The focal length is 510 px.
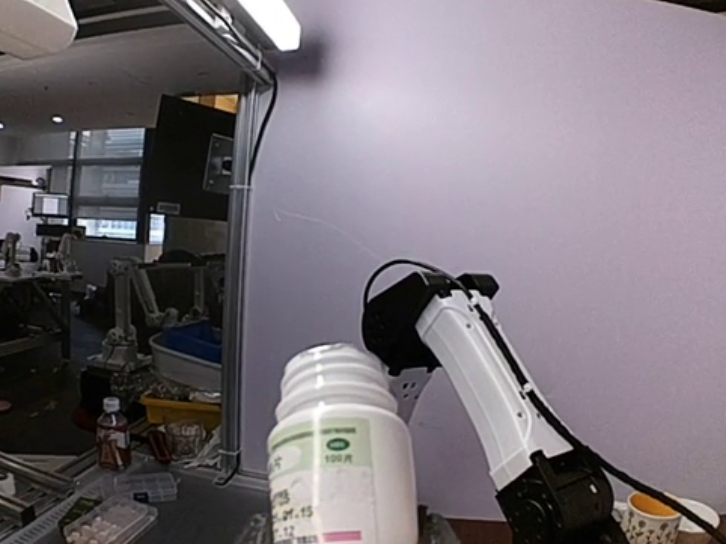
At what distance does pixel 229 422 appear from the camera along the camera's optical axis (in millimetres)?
879

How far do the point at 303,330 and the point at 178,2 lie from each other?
55.7cm

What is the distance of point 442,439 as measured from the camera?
0.848m

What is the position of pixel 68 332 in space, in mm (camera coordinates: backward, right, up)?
(-3815, -2484, -522)

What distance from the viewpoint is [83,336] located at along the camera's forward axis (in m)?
3.987

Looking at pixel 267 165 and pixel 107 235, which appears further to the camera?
pixel 107 235

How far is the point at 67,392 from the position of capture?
3153 mm

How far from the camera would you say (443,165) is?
32.21 inches

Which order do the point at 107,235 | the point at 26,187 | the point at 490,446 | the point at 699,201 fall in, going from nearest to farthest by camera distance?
the point at 490,446 < the point at 699,201 < the point at 26,187 < the point at 107,235

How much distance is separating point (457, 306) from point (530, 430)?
0.430 ft

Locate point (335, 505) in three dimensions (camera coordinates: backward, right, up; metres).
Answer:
(-0.082, -0.004, -0.040)

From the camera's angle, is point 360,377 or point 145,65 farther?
point 145,65

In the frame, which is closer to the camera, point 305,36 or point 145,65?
point 305,36

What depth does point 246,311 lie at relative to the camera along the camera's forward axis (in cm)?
87.6

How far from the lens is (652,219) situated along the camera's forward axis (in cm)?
77.8

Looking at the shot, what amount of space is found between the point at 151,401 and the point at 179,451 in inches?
6.51

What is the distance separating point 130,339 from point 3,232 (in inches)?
118.25

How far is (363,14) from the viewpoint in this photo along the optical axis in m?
0.819

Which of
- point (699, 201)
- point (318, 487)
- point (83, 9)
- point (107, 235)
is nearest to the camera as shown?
point (318, 487)

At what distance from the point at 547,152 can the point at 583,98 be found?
4.73 inches

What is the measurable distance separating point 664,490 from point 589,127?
0.680 m

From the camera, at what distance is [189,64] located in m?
3.847

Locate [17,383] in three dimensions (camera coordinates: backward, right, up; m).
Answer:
(-3.124, -2.547, -0.842)
